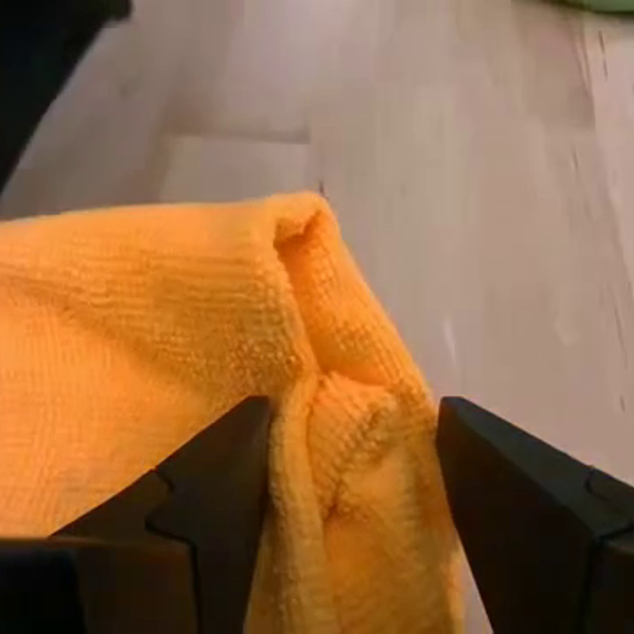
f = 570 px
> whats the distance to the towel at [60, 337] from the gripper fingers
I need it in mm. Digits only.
66
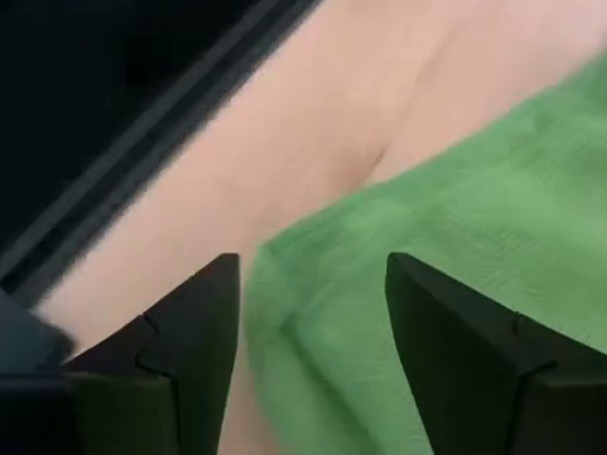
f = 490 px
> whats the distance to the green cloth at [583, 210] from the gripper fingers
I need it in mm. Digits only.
98
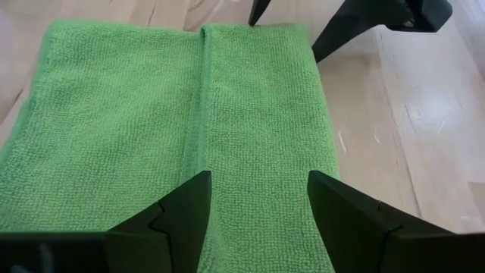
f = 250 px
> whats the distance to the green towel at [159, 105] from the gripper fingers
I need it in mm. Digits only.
106
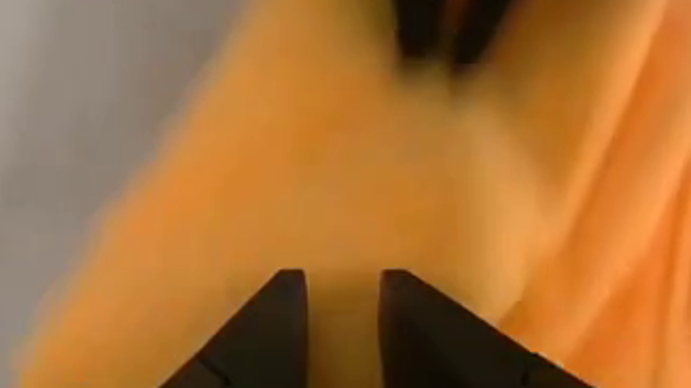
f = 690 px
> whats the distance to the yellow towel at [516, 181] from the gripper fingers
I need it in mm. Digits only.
46
